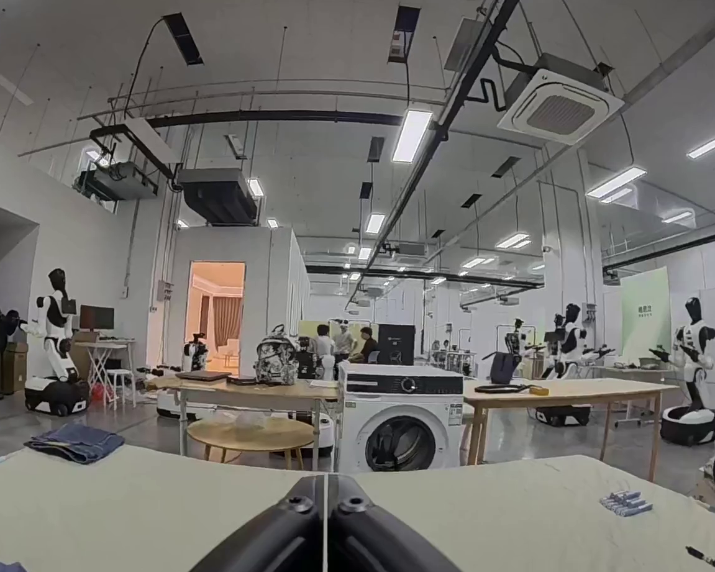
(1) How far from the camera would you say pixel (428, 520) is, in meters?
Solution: 0.725
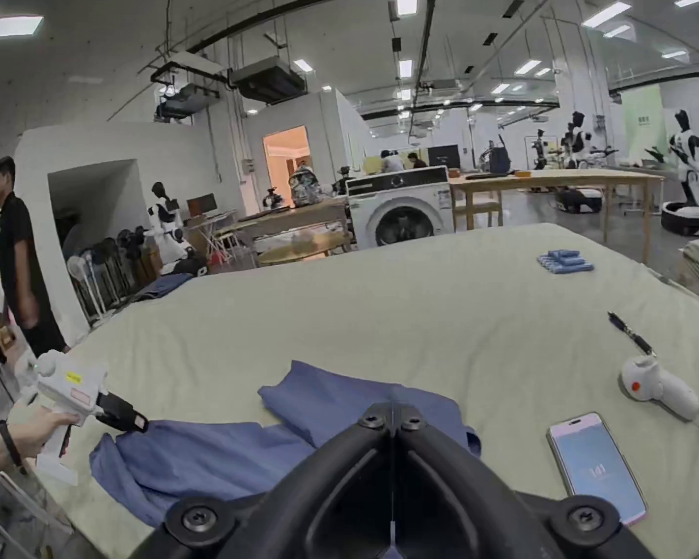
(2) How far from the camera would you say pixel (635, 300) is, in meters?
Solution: 0.368
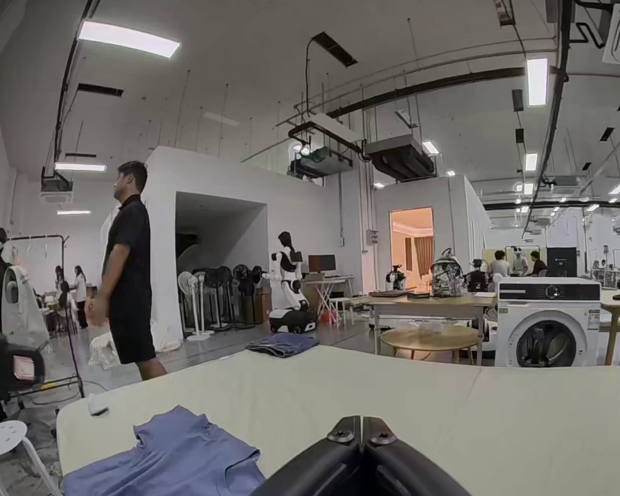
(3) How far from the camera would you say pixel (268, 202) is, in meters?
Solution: 5.728
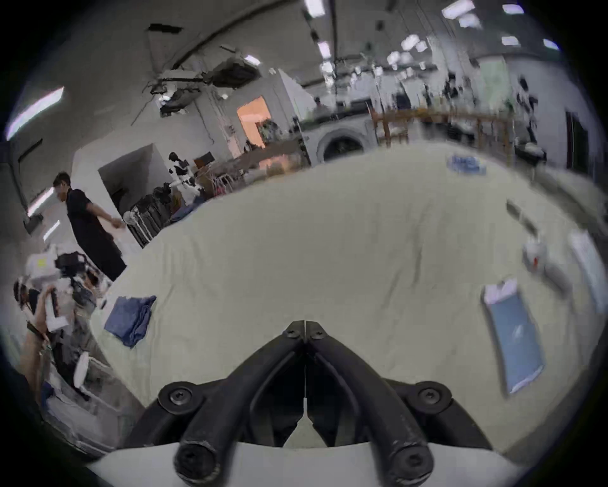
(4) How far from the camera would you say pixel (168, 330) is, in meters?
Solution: 0.314
